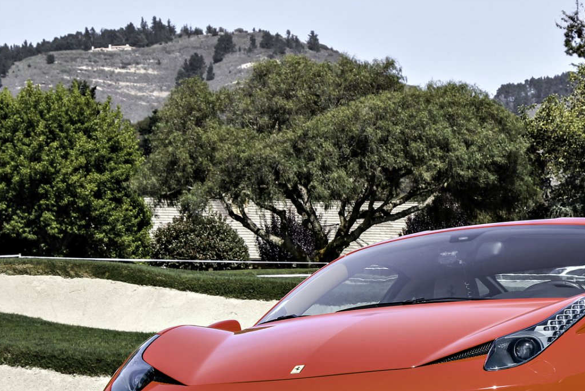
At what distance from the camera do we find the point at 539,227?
18.2 ft

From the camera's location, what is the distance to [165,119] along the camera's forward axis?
53.7m

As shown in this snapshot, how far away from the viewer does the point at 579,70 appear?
4173 centimetres

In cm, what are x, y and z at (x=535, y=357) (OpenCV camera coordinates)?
(89, 59, 412)

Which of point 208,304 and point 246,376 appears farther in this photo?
point 208,304

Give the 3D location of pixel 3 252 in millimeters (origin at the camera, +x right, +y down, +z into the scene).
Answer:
(-14868, 2961, 60081)

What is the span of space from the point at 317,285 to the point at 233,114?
46404mm

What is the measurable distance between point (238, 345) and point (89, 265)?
27.9 metres

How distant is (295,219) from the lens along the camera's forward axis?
58464 millimetres

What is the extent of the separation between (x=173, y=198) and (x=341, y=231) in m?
7.50

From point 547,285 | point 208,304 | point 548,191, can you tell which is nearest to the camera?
point 547,285

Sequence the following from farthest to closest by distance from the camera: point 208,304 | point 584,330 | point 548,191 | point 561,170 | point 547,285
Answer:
1. point 548,191
2. point 561,170
3. point 208,304
4. point 547,285
5. point 584,330

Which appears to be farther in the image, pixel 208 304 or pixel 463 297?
pixel 208 304

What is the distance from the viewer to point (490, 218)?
49.9 m

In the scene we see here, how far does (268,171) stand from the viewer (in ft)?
147

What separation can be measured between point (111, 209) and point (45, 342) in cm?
3851

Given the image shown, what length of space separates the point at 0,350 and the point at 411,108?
29.6 meters

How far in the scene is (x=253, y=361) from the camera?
181 inches

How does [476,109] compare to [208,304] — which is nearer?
[208,304]

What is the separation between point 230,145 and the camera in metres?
46.1

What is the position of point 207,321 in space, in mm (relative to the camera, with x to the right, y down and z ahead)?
(-2013, 3006, 27445)

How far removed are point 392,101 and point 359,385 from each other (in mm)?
42410

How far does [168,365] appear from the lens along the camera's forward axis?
4.80 metres
